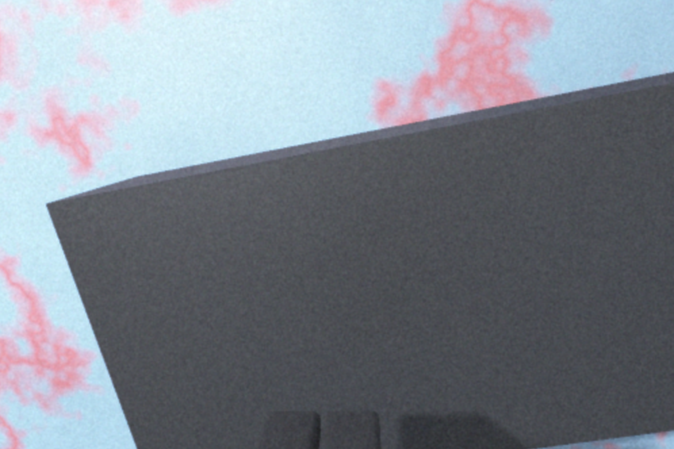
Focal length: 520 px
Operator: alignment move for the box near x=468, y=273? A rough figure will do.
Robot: 41 mm right / 27 mm up
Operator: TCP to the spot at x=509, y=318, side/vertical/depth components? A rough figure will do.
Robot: 53 mm right / 13 mm up / 38 mm forward
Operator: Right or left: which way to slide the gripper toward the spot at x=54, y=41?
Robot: left
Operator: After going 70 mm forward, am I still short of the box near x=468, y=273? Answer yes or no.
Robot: no
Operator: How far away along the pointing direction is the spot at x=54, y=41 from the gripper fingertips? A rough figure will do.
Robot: roughly 103 mm
